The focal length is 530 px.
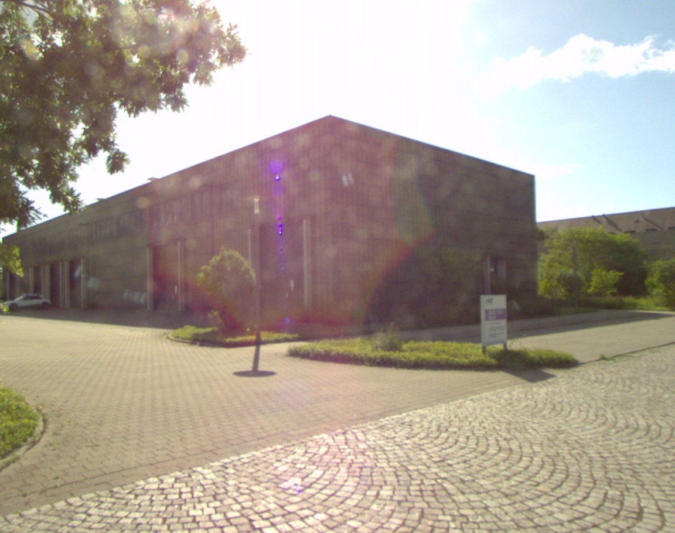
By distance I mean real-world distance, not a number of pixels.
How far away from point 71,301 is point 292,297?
114ft

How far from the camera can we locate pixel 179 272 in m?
38.9

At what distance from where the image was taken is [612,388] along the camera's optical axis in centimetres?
903

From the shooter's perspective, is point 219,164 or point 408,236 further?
point 219,164

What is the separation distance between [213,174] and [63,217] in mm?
30699

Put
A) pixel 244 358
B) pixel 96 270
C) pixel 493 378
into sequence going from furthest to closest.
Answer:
pixel 96 270, pixel 244 358, pixel 493 378

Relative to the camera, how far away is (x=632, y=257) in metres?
50.1

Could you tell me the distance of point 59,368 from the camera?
10.5 meters

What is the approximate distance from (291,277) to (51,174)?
25092 millimetres

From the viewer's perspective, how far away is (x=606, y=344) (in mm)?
15497

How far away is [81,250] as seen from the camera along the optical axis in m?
52.0

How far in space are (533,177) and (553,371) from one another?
3585 cm

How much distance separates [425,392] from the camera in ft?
27.8

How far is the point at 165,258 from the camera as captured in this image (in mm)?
40154

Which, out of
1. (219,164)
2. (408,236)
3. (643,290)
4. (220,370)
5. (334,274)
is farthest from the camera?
(643,290)

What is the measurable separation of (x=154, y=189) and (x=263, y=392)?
1417 inches

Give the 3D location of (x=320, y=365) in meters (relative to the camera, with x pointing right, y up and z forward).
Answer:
(-0.42, -2.10, 11.24)

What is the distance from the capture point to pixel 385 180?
1197 inches

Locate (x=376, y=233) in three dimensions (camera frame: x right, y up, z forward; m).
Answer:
(1.95, 1.81, 29.64)

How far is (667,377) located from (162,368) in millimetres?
9526

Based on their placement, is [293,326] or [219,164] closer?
[293,326]

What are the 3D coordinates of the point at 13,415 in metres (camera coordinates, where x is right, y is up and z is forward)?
(-3.95, -1.80, 6.06)

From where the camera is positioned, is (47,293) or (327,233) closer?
(327,233)
